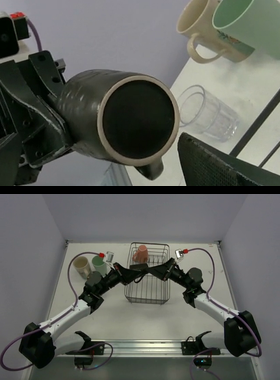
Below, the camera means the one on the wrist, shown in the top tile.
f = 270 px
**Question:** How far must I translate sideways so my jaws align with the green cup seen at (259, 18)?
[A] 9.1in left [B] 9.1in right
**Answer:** [B] 9.1in right

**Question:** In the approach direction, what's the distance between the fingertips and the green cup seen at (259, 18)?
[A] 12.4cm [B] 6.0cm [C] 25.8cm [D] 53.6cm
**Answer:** [C] 25.8cm

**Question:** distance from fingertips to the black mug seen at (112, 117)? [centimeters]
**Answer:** 1.4cm

